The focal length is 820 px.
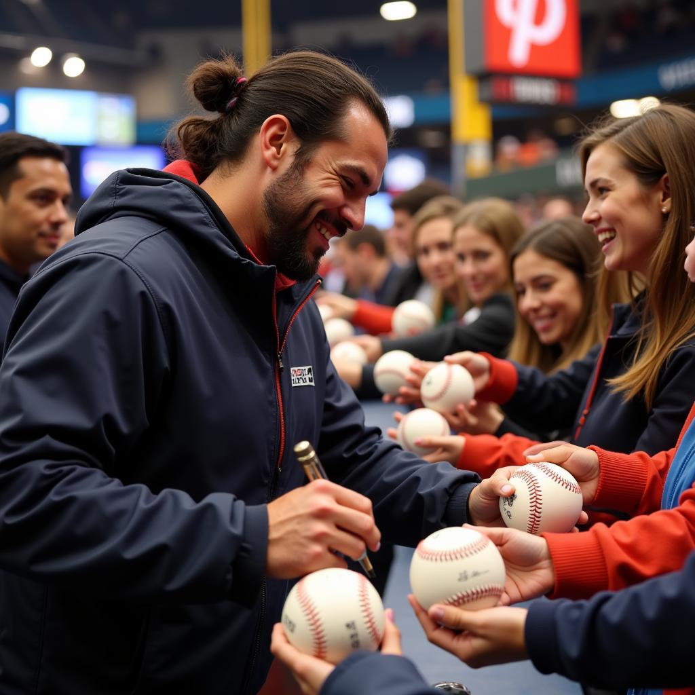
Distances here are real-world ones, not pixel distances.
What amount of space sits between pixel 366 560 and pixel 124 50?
26335 millimetres

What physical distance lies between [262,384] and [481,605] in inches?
23.7

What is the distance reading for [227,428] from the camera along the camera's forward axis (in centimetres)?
159

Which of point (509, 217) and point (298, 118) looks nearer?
point (298, 118)

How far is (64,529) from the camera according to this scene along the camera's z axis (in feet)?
4.31

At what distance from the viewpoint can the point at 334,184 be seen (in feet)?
6.03

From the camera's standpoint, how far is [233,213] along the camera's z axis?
6.08 ft

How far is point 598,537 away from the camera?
5.16 feet

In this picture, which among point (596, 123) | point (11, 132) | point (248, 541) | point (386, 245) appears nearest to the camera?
point (248, 541)

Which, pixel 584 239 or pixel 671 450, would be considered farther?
pixel 584 239

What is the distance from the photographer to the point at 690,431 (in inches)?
64.9

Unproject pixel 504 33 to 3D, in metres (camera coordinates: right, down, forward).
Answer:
(1.56, -3.12, 8.16)

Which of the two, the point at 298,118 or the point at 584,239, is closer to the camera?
the point at 298,118

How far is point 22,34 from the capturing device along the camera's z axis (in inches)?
888

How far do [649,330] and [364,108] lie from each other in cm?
101

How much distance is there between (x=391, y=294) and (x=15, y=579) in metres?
4.88

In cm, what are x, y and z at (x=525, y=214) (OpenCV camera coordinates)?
(210, -156, 965)

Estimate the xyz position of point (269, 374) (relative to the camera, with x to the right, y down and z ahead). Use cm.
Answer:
(-16, 6, 170)

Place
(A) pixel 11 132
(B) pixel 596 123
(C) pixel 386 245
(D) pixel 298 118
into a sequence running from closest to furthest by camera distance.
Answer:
(D) pixel 298 118, (B) pixel 596 123, (A) pixel 11 132, (C) pixel 386 245

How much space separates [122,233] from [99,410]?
14.7 inches

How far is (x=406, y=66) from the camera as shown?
25.8 m

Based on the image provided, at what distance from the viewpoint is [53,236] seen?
3.56 metres

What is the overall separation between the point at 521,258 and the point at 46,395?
2.37 meters
